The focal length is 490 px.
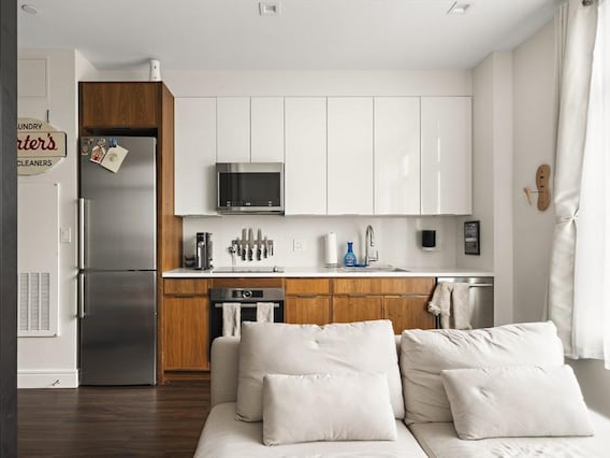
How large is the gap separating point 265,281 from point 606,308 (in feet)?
7.99

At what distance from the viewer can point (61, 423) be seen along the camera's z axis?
3.22m

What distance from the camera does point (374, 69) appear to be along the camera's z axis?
4518mm

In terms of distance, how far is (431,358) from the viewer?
6.82 feet

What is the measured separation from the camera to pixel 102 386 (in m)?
4.00

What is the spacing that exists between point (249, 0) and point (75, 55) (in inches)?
68.0

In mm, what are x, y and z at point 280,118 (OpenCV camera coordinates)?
(-223, -1013, 4526)

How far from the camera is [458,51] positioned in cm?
409

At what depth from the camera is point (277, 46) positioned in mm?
3944

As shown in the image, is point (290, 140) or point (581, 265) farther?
point (290, 140)

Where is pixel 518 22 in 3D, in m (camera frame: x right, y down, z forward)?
(1.52, -1.48, 3.52)

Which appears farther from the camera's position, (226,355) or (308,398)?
(226,355)

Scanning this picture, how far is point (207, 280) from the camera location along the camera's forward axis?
13.5 feet

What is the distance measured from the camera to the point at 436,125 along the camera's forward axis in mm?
4552

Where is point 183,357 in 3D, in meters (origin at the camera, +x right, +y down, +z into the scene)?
(-1.02, 1.07, 4.11)

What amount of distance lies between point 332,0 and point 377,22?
48 centimetres

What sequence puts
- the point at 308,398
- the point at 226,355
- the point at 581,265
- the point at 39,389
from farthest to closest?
the point at 39,389 > the point at 581,265 > the point at 226,355 > the point at 308,398

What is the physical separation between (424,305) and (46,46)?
3.72m

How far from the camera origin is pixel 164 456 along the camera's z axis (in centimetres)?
271

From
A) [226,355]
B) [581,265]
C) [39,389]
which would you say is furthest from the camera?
[39,389]

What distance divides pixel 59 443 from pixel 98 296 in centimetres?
132

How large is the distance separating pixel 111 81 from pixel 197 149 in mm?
974

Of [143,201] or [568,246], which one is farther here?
[143,201]
